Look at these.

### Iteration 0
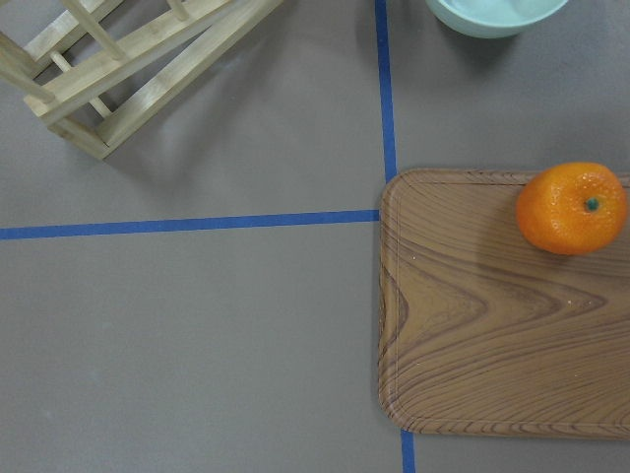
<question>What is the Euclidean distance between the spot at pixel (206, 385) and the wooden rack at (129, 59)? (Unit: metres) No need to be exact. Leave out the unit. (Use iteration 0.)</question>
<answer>0.26</answer>

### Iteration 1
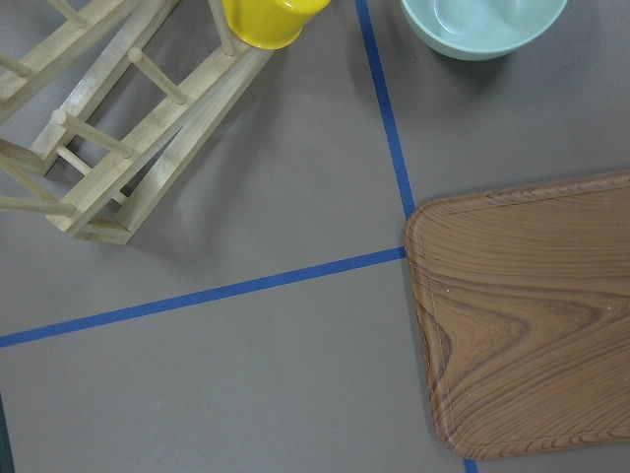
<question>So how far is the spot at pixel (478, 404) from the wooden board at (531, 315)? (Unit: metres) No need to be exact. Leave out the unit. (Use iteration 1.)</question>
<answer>0.09</answer>
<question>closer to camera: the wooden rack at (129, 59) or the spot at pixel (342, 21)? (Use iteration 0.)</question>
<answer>wooden rack at (129, 59)</answer>
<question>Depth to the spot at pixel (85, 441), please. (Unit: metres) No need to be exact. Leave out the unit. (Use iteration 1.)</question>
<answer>0.41</answer>
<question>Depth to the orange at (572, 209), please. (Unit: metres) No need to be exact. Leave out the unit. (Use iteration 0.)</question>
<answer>0.33</answer>
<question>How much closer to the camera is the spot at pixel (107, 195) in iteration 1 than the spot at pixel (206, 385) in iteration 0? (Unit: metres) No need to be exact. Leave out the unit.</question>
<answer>0.06</answer>
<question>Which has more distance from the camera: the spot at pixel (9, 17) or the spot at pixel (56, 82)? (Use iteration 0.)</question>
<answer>spot at pixel (9, 17)</answer>
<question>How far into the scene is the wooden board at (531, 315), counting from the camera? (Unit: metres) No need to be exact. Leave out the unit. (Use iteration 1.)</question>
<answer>0.38</answer>
